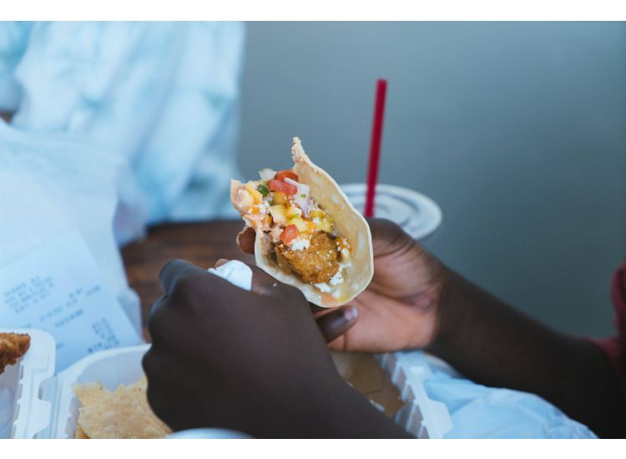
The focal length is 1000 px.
distance between the tortilla chip at pixel 118,412 and the flour tortilla at pixel 343,229 (millimeters) = 197
the fried fish fillet at pixel 311,259 physical width (millimeters) = 41
more distant: the red drinking straw at pixel 375,146 or the styrofoam takeout container at pixel 416,393 = red drinking straw
